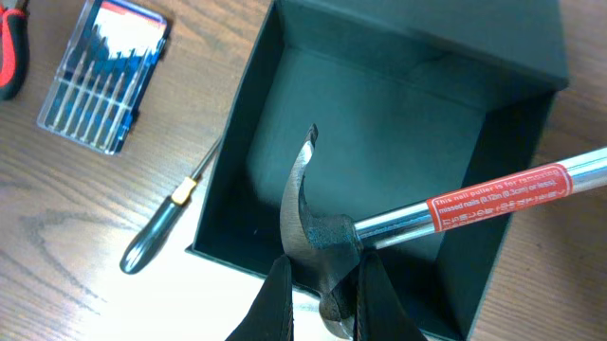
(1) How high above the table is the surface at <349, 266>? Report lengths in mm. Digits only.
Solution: 196
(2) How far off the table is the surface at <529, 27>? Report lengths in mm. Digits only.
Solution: 58
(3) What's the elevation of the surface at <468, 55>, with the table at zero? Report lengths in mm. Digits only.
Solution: 76
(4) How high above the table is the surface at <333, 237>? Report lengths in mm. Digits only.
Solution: 193
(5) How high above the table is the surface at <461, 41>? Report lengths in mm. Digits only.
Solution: 76
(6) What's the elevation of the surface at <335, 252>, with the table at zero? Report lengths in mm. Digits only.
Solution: 195
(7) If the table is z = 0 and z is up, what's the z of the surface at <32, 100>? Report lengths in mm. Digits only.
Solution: 0
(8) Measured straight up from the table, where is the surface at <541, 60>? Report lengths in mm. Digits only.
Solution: 75
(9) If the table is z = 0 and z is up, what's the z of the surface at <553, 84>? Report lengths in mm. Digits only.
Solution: 82
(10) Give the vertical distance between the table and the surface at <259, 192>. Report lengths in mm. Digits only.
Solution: 0
